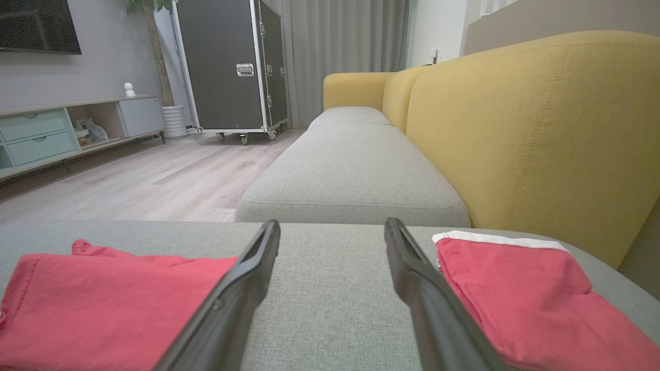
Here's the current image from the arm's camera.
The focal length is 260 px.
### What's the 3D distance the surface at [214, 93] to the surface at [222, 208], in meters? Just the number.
1.657

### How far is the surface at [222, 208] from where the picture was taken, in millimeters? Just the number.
1305

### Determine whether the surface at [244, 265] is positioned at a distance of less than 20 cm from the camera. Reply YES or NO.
YES

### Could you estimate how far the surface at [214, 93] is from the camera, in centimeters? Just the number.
251.2

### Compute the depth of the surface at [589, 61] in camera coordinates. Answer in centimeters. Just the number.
41.0

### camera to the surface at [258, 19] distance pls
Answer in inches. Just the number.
91.6

